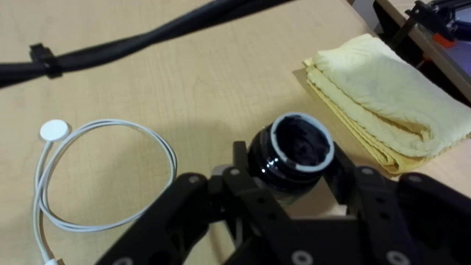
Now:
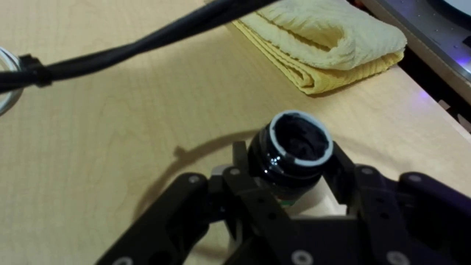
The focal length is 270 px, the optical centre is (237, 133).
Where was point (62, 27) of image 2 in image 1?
[189, 107]
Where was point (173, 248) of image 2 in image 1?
on the gripper
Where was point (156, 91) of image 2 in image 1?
hidden
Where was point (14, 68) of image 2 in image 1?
[165, 150]
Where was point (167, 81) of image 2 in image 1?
hidden
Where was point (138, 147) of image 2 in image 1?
hidden
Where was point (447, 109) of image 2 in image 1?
out of view
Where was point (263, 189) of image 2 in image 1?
on the gripper
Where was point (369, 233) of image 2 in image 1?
on the gripper
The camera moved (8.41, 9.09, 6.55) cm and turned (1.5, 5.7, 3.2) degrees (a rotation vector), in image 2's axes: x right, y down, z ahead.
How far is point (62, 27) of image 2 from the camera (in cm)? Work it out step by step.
Match in image 1: (189, 107)
Lens distortion: small
Without the rotation = (189, 107) rotated by (-1.5, -5.7, -3.2) degrees = (160, 117)
Shift in x = 160 − 62 = 98 px
Pixels from centre = 160 − 237 = -77 px
Depth = (focal length × move right − pixels from centre × move ahead) / shift = (270 × 8.41 − (-77) × 6.55) / 98 = (2270.7 − (-504.35)) / 98 = 2775.05 / 98 = 28.3 cm
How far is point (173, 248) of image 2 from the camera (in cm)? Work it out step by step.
Match in image 1: it moves with the camera, so can't triangulate
Depth by eye ≈ 8.2 cm
